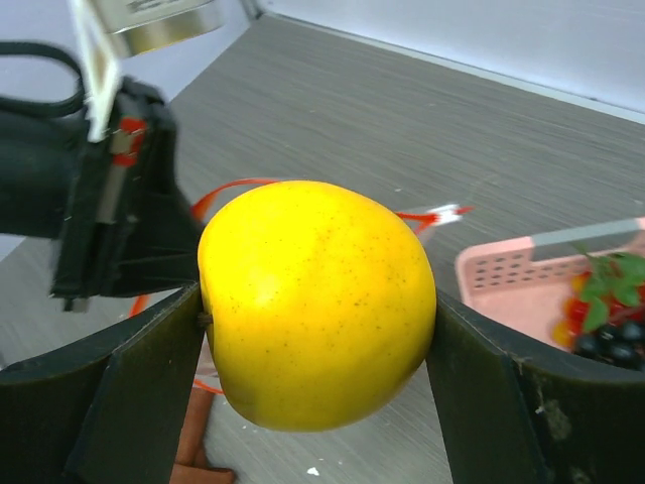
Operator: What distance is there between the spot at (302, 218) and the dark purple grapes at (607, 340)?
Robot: About 32.9 centimeters
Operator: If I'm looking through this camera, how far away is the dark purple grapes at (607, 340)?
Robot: About 32.0 centimeters
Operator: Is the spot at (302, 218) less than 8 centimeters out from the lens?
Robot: No
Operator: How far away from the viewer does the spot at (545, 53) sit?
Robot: About 48.3 centimeters
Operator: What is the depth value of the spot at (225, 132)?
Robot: About 62.8 centimeters
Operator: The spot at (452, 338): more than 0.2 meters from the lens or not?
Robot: No
